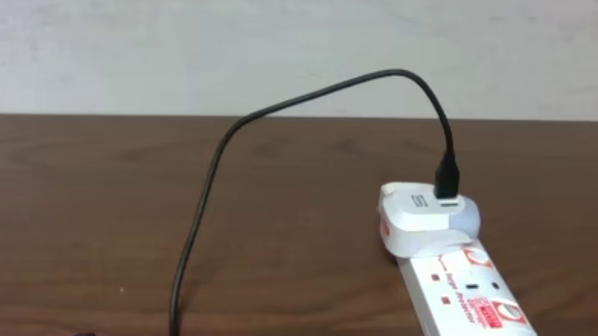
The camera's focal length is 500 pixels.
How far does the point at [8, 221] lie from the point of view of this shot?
about 41.7 cm

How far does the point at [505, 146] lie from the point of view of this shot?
about 55.6 cm

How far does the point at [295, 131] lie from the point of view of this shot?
about 57.5 cm

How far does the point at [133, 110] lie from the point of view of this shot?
about 62.6 cm

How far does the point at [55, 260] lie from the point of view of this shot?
about 37.6 cm

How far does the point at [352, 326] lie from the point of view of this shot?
about 31.9 cm

